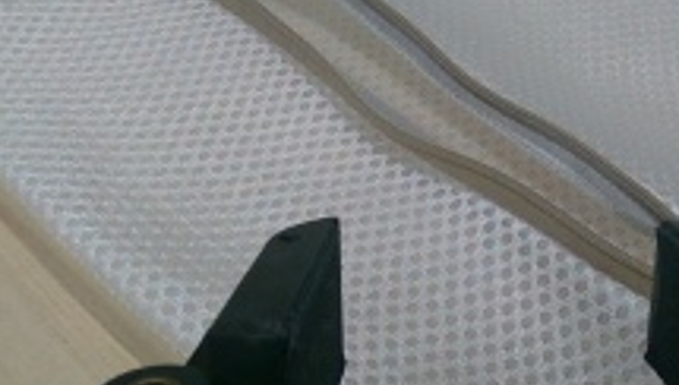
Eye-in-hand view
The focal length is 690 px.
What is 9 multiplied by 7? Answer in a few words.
It is 63
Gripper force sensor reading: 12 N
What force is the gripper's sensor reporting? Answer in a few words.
12 N
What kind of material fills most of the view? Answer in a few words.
White mesh fabric
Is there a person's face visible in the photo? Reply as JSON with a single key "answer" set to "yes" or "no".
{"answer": "no"}
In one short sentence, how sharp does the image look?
The image looks rather soft and low in resolution.
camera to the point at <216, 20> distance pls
7.9 inches
